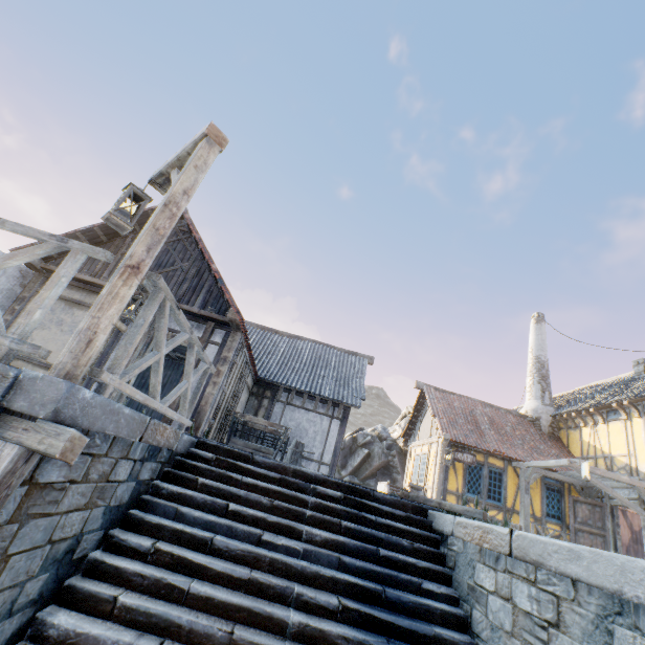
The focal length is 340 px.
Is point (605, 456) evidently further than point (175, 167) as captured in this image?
Yes

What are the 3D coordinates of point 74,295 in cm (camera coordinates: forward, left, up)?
(915, 673, 71)

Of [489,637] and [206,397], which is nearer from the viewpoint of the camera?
[489,637]

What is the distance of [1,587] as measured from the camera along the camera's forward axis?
8.25ft

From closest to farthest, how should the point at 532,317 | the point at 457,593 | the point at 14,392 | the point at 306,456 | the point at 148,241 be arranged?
the point at 14,392, the point at 148,241, the point at 457,593, the point at 306,456, the point at 532,317

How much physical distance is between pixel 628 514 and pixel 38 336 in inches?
988

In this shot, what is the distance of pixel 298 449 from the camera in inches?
466

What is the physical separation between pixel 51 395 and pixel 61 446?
37 cm

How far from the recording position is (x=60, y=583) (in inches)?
129

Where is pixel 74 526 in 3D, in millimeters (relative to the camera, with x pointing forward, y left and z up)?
(3225, 2379, -1961)

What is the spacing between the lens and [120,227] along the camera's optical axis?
4.13 meters

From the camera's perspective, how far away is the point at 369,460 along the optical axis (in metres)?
22.0

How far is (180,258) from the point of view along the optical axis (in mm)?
9683

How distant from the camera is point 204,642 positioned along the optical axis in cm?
326

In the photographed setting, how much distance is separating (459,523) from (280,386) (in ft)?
31.2

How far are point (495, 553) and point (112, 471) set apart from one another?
14.9 feet

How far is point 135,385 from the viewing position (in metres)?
13.8

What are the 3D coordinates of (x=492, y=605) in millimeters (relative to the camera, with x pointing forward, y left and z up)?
(3815, -1951, -3253)

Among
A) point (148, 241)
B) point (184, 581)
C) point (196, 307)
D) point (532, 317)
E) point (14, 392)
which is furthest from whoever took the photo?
point (532, 317)

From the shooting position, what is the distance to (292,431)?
13347 mm

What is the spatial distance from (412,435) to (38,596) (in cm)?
1707

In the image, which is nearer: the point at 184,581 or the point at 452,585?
the point at 184,581

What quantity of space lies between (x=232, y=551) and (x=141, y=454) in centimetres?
166
